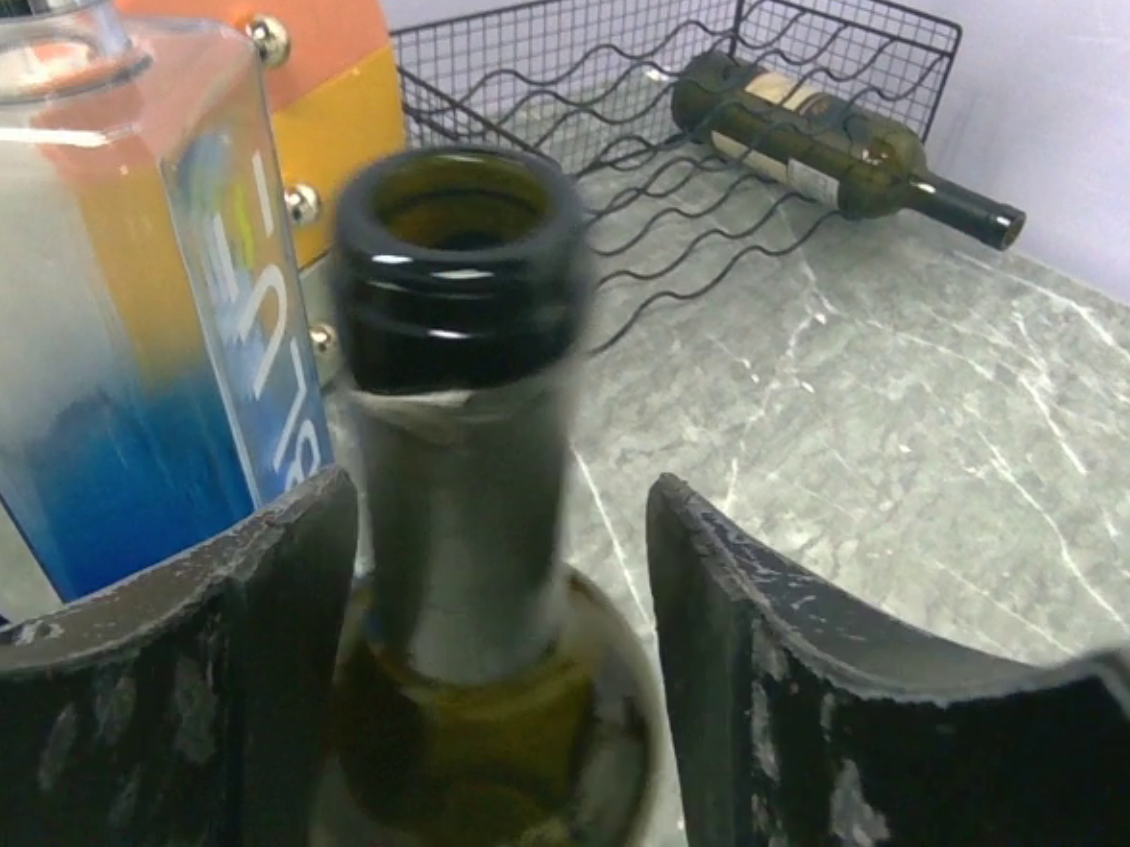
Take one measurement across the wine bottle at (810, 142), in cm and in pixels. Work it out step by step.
Real size ~ 29.1 cm
Opposite edges: (675, 83), (1018, 233)
Size in pixels = sqrt((1018 - 675)**2 + (233 - 83)**2) = 374 px
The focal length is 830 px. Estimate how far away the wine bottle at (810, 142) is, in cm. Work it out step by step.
Distance = focal length * real size / size in pixels = 830 * 29.1 / 374 = 64.6 cm
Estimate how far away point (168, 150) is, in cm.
13.2
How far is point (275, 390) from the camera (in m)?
0.18
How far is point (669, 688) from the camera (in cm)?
12.2
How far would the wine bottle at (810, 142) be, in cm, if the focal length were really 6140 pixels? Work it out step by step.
Distance = focal length * real size / size in pixels = 6140 * 29.1 / 374 = 477.7 cm
